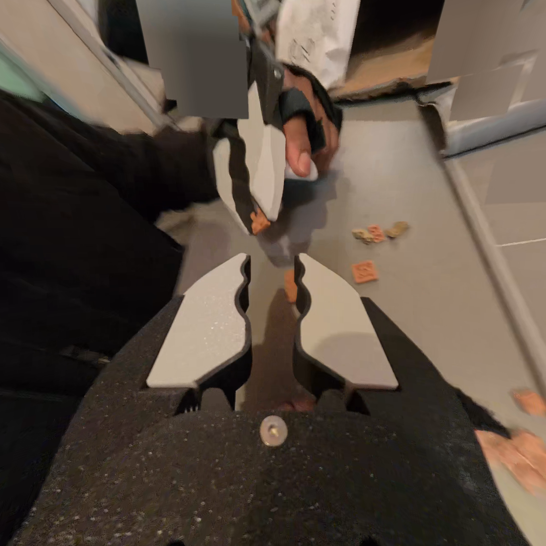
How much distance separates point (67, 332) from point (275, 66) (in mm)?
248

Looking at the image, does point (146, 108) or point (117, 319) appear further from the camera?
point (146, 108)

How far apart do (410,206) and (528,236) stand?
0.237ft

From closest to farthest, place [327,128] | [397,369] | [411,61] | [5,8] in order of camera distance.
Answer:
[397,369], [327,128], [411,61], [5,8]

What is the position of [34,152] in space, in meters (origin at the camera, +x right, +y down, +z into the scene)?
(-0.250, -0.126, 0.240)

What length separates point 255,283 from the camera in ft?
0.73

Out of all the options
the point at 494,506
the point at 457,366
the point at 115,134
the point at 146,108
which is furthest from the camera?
the point at 146,108

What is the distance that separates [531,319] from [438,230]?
0.07 m

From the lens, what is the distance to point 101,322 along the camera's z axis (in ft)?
0.69

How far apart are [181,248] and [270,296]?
0.679 ft

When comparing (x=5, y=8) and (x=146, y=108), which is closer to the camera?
(x=5, y=8)

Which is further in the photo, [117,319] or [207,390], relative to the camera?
[117,319]

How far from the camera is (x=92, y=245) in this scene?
241 millimetres

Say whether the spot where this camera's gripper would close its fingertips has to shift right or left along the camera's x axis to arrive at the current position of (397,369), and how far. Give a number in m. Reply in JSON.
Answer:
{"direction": "right", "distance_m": 0.037}

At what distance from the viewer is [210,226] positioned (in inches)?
12.49

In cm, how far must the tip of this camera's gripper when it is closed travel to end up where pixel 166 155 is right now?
30.8

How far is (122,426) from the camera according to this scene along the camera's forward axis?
0.05 meters

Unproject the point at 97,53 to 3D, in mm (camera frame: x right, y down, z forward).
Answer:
(-1742, -2176, 2272)

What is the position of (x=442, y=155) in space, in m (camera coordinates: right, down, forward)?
(0.141, -0.098, 0.190)

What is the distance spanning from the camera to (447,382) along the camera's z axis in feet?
0.40

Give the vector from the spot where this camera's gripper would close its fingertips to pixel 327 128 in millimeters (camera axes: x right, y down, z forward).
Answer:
(47, -115, 54)

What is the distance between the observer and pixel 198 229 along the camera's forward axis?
32.7 cm

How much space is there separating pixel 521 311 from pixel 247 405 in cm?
17.3

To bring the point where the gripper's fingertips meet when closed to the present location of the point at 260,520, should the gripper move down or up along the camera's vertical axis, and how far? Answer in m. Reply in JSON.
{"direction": "down", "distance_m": 0.051}

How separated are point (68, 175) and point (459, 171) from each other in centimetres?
38.3

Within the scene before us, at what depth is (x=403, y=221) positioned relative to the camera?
183 mm

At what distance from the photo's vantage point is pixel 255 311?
0.674ft
